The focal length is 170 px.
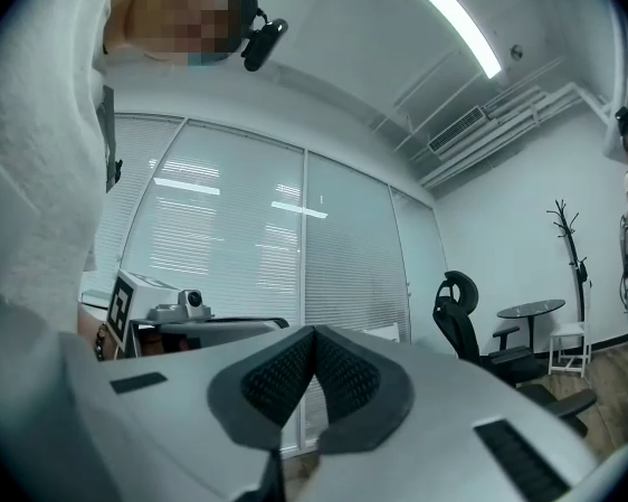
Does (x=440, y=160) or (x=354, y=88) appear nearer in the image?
(x=354, y=88)

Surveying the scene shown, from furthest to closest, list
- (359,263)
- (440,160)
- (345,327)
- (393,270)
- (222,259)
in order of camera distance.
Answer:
1. (440,160)
2. (393,270)
3. (359,263)
4. (345,327)
5. (222,259)

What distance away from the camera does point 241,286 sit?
934 millimetres

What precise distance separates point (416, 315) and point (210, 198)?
2057mm

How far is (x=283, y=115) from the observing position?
1.446 meters

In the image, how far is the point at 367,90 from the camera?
156.7cm

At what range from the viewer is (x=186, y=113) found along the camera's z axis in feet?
3.210

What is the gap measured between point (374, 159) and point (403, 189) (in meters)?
0.574

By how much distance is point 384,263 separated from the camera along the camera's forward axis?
149.8 centimetres

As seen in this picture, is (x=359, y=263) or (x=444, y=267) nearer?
(x=359, y=263)

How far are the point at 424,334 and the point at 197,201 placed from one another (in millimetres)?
2326

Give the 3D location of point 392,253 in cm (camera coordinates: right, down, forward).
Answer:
(78.0, 2.8, 158.6)

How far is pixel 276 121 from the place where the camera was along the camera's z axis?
1380 millimetres

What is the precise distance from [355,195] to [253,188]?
966mm

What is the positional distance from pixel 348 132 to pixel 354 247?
5.154 feet

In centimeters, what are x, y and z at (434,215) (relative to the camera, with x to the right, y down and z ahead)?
(196.0, -56.0, 237.4)

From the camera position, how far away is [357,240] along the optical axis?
1.411 meters

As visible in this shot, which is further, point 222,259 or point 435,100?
point 435,100

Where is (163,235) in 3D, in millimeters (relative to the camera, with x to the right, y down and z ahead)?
(-875, -78, 794)

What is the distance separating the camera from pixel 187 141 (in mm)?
962

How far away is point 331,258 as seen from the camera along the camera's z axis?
1.246 metres

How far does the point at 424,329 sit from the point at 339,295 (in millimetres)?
1161

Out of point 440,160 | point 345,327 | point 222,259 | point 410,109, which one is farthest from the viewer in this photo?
point 440,160
